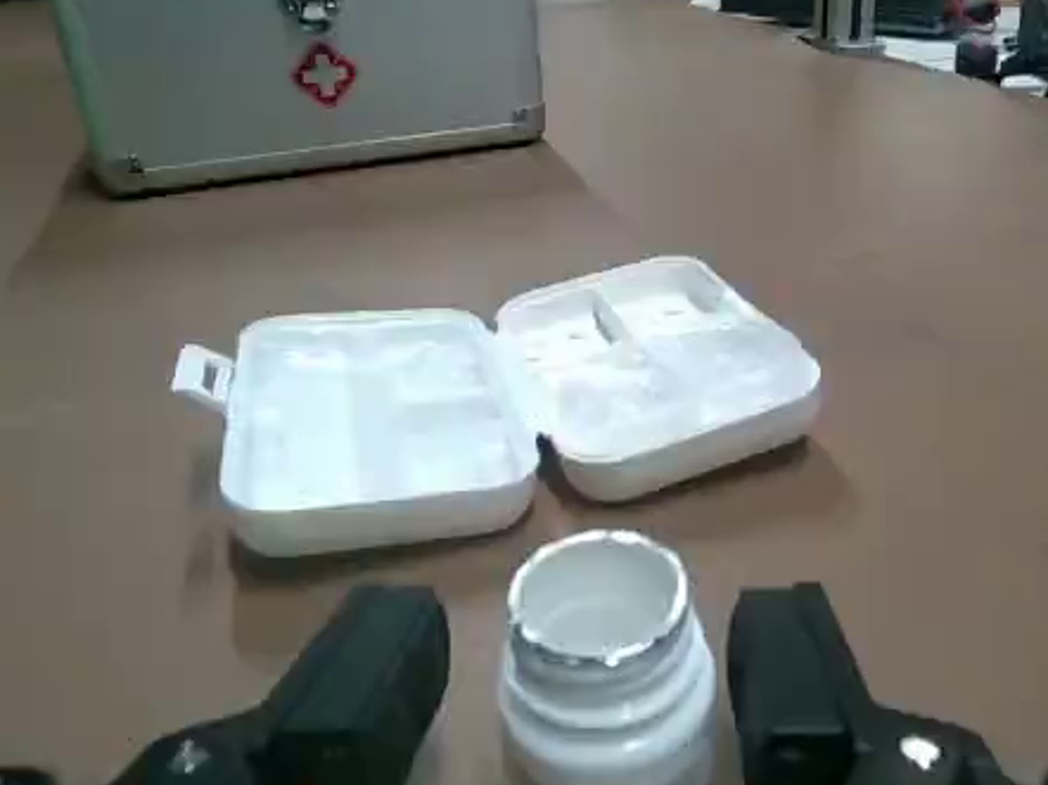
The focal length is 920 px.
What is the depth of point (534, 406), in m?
0.255
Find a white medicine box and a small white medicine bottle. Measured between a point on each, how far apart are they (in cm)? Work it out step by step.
White medicine box: at (506, 392), depth ≈ 26.4 cm
Small white medicine bottle: at (603, 710), depth ≈ 12.4 cm
Difference across the image ≈ 4.8 cm
Depth difference = 26.4 - 12.4 = 14.0 cm
Total distance = √(difference across the image² + depth difference²) = √(4.8² + 14.0²) = 14.8 cm
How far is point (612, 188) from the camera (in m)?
0.482
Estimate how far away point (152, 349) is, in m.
0.329
